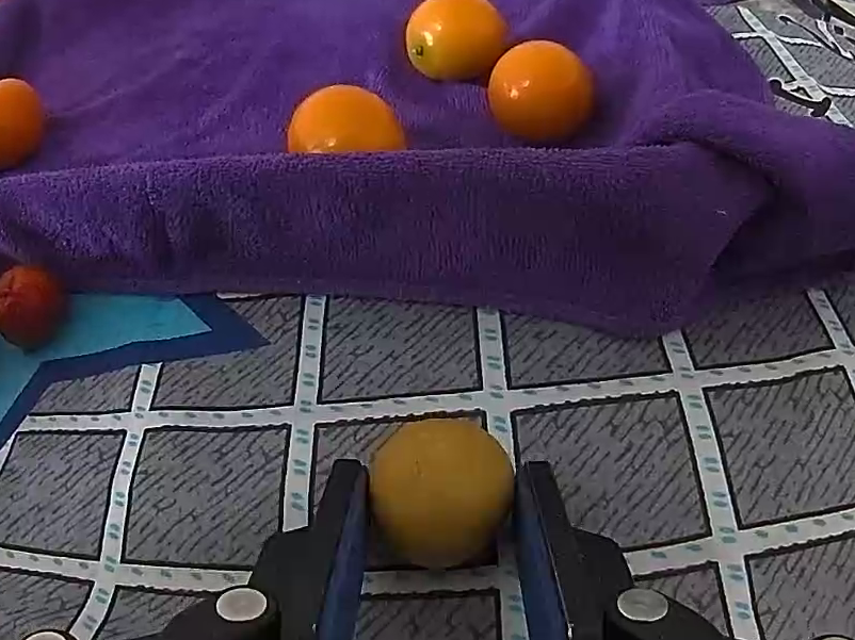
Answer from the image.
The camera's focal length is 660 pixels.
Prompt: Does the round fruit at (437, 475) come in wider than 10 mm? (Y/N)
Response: Y.

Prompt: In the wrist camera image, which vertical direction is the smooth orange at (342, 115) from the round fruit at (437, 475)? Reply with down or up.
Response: Up.

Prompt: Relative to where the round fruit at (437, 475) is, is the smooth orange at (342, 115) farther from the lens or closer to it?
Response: Farther.

